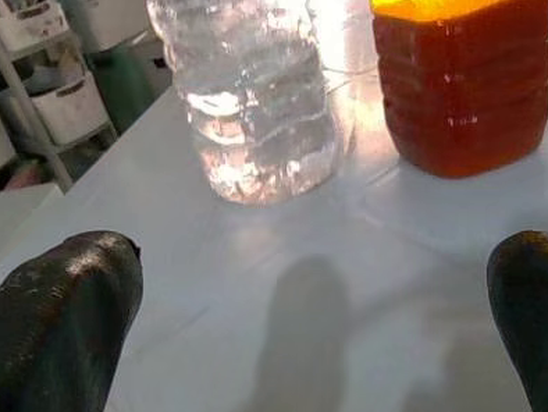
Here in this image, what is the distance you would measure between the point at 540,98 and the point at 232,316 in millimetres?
132

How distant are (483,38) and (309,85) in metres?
0.071

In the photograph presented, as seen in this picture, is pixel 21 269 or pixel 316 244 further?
pixel 316 244

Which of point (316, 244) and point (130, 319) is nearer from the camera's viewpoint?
point (130, 319)

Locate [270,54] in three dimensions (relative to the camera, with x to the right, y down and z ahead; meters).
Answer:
(-0.001, -0.057, 0.215)

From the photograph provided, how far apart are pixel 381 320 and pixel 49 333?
0.112m

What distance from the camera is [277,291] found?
0.186m

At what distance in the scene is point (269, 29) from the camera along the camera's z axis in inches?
8.31

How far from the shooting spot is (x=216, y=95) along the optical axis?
8.39 inches

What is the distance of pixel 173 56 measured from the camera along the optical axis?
0.209m

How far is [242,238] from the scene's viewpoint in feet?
0.728

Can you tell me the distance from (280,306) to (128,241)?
87mm

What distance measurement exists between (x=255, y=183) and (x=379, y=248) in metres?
0.063

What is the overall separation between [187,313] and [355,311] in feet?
0.187

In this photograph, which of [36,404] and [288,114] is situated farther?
[288,114]

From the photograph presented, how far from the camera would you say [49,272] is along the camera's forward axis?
0.076m

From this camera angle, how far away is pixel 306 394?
0.145 meters

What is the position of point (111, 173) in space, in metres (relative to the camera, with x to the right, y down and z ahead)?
(-0.094, -0.019, 0.330)

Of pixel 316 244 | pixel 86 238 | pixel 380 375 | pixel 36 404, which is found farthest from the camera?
pixel 316 244

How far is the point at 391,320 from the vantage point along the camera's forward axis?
0.160 metres

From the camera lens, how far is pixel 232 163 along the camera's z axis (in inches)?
8.92

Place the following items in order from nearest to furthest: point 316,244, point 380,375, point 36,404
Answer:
point 36,404
point 380,375
point 316,244

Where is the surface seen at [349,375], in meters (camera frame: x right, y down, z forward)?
(0.020, 0.045, 0.147)
